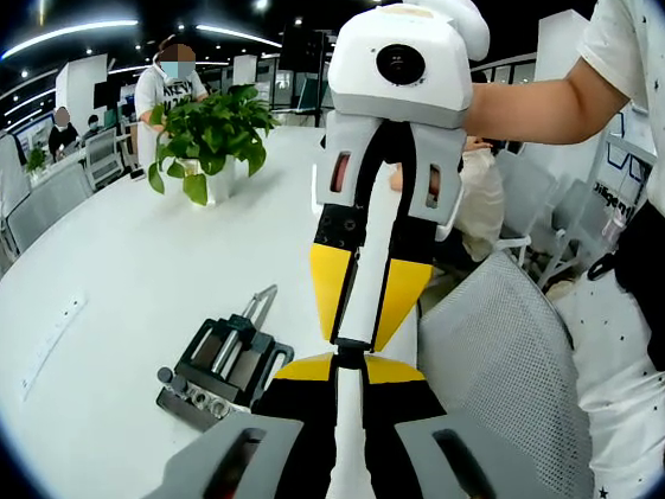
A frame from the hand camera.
What distance separates the vise at (x=223, y=363) from the camera (millimetres)? Close to 241 mm.
Which one is farther, camera-wise: the spot at pixel (x=276, y=151) or the spot at pixel (x=242, y=61)? Looks like the spot at pixel (x=242, y=61).
Quick one: the spot at pixel (x=264, y=238) or the spot at pixel (x=358, y=209), which is farther out from the camera? The spot at pixel (x=264, y=238).
If you stretched a string from the spot at pixel (x=358, y=209) straight to the vise at (x=223, y=363), how long would it be (millimetres)? That's roughly 230 mm.
Is the spot at pixel (x=248, y=267) or the spot at pixel (x=531, y=221) the nearer one? The spot at pixel (x=248, y=267) is in front.
Estimate the distance between the camera and the spot at pixel (x=210, y=243). Use millimetres. Its depth is about 471 mm.
